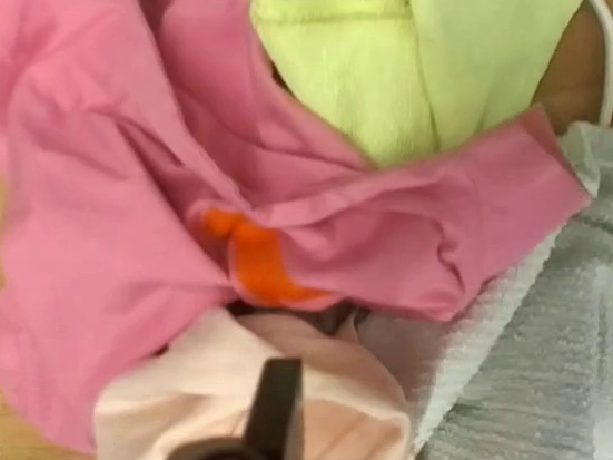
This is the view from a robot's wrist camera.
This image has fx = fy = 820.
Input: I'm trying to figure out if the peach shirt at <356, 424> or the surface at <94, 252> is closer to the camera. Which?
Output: peach shirt at <356, 424>
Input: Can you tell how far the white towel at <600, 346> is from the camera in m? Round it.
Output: 0.30
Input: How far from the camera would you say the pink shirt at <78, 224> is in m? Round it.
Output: 0.33
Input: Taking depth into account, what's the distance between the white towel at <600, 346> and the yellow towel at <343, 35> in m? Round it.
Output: 0.16
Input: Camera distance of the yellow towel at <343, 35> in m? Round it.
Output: 0.32
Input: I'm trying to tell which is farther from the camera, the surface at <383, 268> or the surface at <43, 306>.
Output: surface at <43, 306>
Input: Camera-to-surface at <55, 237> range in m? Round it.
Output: 0.33
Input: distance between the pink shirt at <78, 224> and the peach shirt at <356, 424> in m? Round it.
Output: 0.14
